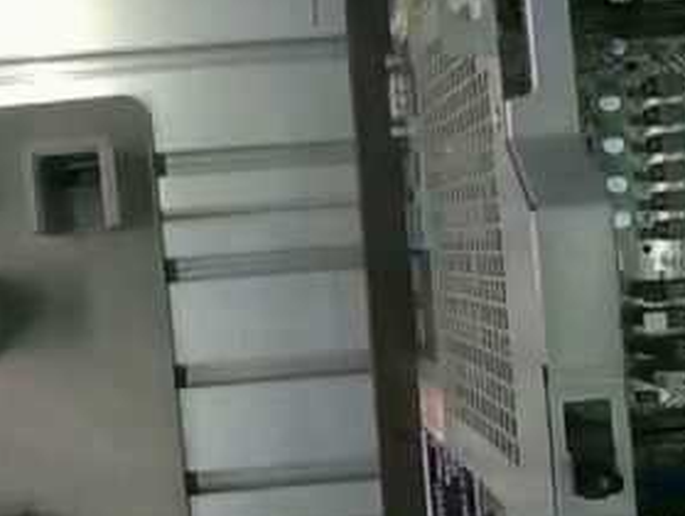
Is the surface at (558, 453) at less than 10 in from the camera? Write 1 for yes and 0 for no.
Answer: 1
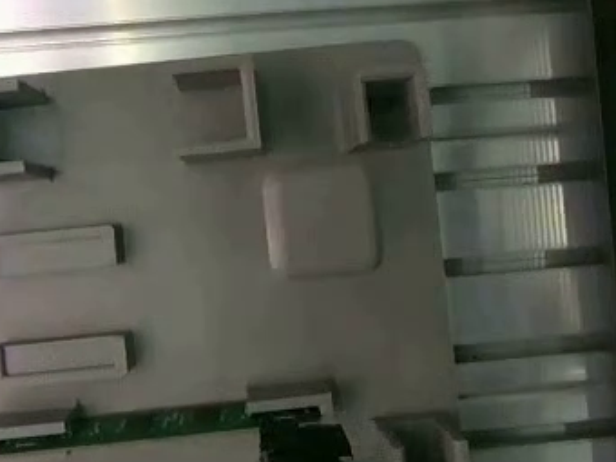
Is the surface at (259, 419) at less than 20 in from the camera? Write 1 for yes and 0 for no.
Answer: 1
